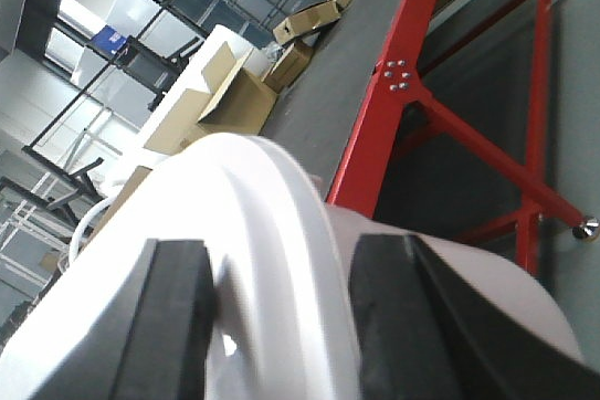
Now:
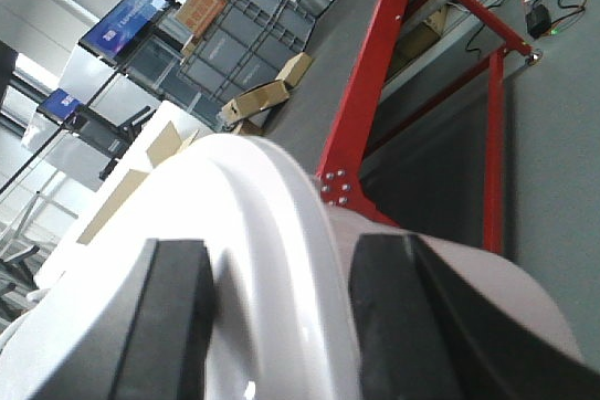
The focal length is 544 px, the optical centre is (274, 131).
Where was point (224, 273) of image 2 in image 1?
moved
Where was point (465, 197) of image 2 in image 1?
[508, 112]
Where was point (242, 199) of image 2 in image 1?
moved
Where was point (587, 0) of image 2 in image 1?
out of view
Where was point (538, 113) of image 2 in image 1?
[584, 32]
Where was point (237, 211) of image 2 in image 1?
moved
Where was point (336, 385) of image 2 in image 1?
moved
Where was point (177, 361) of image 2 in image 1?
on the gripper
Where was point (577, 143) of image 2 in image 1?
out of view
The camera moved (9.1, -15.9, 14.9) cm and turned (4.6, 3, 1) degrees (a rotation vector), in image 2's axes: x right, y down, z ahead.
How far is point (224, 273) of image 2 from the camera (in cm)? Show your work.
Same point in image 1: it moved, so can't triangulate
Estimated depth ≈ 11.5 cm
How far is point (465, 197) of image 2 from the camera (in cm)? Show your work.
Same point in image 1: (508, 112)
Lens distortion: small
With the camera's turn undone = (508, 112) rotated by (-4.6, -3, -1) degrees = (475, 152)
Disparity in y = 152 − 197 = -45 px
Pixels from centre = 152 − 131 = 21 px
Depth = (focal length × move down − pixels from centre × move ahead) ÷ disparity = (544 × (-15.9) − 21 × 14.9) ÷ (-45) = (-8649.6 − 312.9) ÷ (-45) = -8962.5 ÷ (-45) = 199.2 cm
